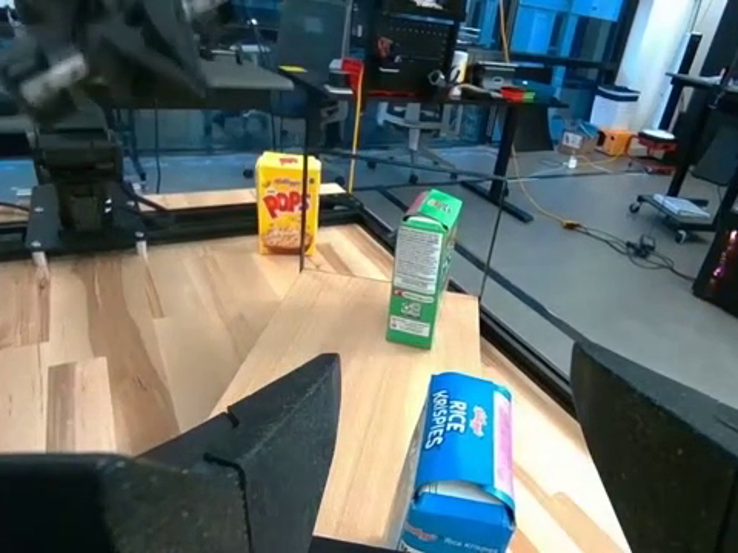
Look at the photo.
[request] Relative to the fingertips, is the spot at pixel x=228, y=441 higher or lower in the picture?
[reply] Lower
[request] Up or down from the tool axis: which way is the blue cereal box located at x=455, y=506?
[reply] Down
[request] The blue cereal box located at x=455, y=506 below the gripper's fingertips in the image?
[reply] Yes
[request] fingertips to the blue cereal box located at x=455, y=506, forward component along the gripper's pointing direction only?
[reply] Approx. 0.035 m
